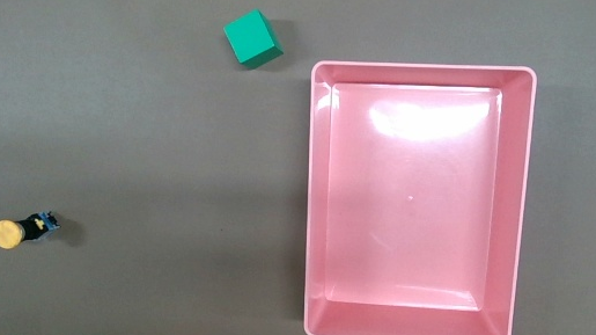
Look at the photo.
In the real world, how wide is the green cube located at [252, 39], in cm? approximately 5.2 centimetres
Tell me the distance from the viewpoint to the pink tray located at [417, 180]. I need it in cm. approximately 59.2 centimetres
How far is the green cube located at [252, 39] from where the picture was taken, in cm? approximately 53.9 centimetres
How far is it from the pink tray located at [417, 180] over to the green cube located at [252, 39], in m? approximately 0.271 metres
